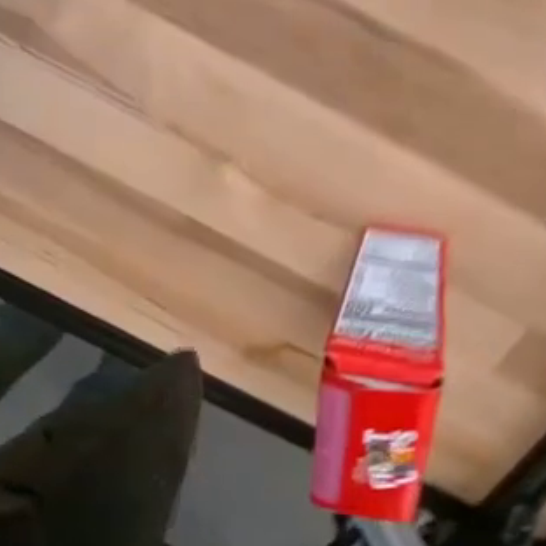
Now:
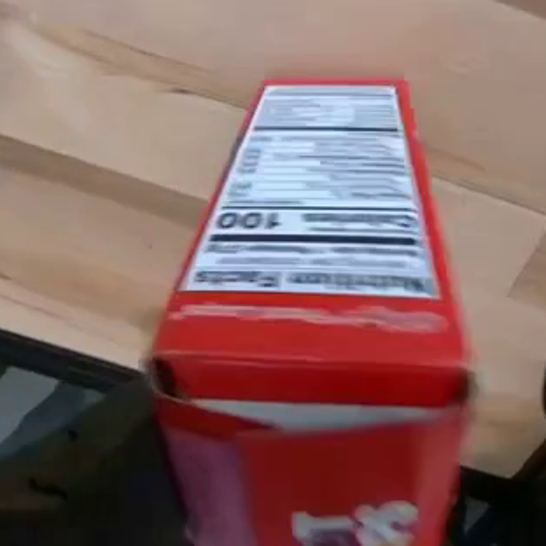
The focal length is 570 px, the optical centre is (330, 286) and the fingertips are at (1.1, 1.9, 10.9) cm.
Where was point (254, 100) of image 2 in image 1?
[360, 232]
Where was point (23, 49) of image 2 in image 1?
[230, 179]
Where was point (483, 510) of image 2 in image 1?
[453, 527]
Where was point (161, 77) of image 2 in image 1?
[308, 208]
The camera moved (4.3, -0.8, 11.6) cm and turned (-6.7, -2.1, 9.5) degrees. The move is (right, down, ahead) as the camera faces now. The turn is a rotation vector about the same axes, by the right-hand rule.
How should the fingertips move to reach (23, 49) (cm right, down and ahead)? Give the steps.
Match in image 1: (230, 179)
Lens distortion: small
Corrected for the turn = (230, 179) rotated by (6.7, 2.1, -9.5) degrees = (227, 126)
Disparity in x = 227 − 23 = 204 px
Pixels from centre = 227 − 330 = -103 px
Depth = (focal length × move right − pixels from centre × move ahead) ÷ disparity = (570 × 4.3 − (-103) × 11.6) ÷ 204 = (2451 − (-1194.8)) ÷ 204 = 3645.8 ÷ 204 = 17.9 cm
Right of the camera ≈ -9.8 cm
Down from the camera ≈ -7.5 cm
From the fingertips = (right, down, depth) − fingertips = (-9.8, -7.5, 17.9) − (1.1, 1.9, 10.9) = (-10.9, -9.4, 7.0) cm
Between the fingers? no
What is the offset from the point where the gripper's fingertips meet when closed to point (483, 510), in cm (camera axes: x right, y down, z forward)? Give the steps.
Match in image 1: (453, 527)
Lens distortion: small
Corrected for the turn = (453, 527) rotated by (6.7, 2.1, -9.5) degrees = (501, 430)
Disparity in y = 430 − 510 = -80 px
Pixels from centre = 430 − 286 = 144 px
Depth = (focal length × move down − pixels from centre × move ahead) ÷ disparity = (570 × (-0.8) − 144 × 11.6) ÷ (-80) = (-456 − 1670.4) ÷ (-80) = -2126.4 ÷ (-80) = 26.6 cm
Right of the camera = (x − centre x) × depth ÷ focal length = (483 − 330) × 26.6 ÷ 570 = 7.1 cm
Down from the camera = (y − centre y) × depth ÷ focal length = (510 − 286) × 26.6 ÷ 570 = 10.5 cm
From the fingertips = (right, down, depth) − fingertips = (7.1, 10.5, 26.6) − (1.1, 1.9, 10.9) = (6.0, 8.6, 15.7) cm
Between the fingers? no
